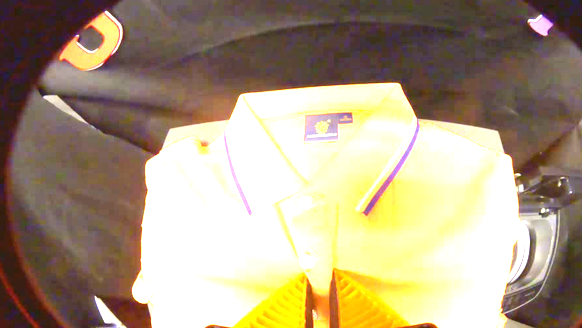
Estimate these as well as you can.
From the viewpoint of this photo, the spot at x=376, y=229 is 126 mm away.
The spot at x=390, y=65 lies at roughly 446 mm from the camera.
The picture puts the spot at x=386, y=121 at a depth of 149 mm.
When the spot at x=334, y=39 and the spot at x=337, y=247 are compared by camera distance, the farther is the spot at x=334, y=39.
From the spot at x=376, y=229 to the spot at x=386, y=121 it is 94 mm.
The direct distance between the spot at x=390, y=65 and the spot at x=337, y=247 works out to 531 mm.
